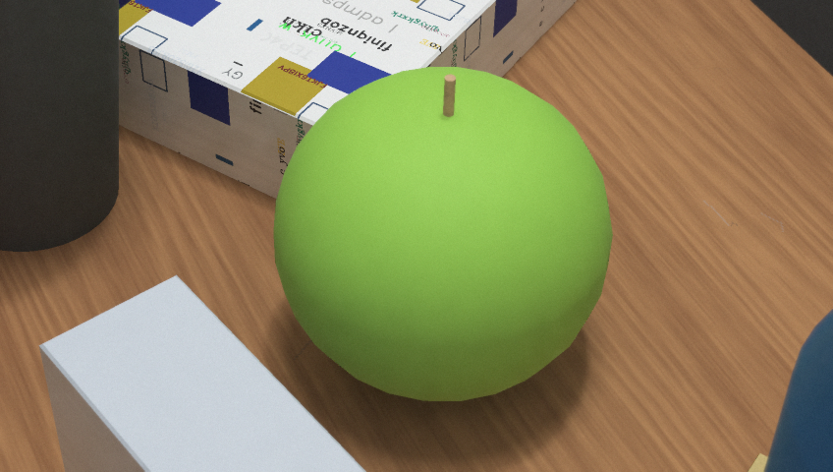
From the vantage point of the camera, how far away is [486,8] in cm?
45.9

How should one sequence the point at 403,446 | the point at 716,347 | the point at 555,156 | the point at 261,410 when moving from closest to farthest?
1. the point at 261,410
2. the point at 555,156
3. the point at 403,446
4. the point at 716,347

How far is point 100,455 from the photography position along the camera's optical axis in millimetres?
343

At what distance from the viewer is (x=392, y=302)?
0.351 metres

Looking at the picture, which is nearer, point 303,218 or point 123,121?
point 303,218

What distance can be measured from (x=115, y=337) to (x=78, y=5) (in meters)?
0.086

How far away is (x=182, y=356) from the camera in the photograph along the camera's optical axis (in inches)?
13.46

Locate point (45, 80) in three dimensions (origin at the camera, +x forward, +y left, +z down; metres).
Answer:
(0.388, 0.090, -0.038)

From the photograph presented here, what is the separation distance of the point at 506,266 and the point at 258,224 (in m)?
0.112

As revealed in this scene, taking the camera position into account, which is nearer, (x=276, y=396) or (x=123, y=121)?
(x=276, y=396)

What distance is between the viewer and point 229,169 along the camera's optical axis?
1.482ft

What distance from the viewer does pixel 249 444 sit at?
32.5cm

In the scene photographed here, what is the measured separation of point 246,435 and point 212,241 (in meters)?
0.118

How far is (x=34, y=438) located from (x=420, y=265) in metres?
0.109

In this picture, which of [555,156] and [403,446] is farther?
[403,446]

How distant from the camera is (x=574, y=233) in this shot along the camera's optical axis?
1.176 ft

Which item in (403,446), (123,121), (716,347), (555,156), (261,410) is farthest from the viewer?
(123,121)

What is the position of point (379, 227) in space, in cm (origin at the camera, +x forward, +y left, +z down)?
(34.9, 0.8, -0.2)

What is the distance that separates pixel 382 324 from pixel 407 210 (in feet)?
0.086

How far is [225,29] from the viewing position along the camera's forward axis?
447 mm

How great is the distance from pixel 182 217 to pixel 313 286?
0.304 feet

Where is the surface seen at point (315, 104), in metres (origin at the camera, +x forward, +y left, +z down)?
(0.425, 0.027, -0.035)

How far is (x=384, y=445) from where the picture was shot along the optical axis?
1.269ft
